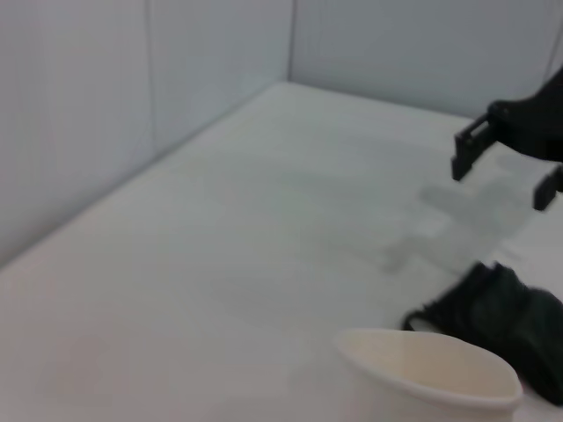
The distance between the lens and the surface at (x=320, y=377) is 37.3 cm.
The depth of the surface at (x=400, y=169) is 66.8 cm.
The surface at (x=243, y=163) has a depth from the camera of 64.0 cm.
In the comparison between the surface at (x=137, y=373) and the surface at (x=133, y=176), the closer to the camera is the surface at (x=137, y=373).
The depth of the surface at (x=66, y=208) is 51.0 cm.
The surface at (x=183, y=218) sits 52.7 cm from the camera.
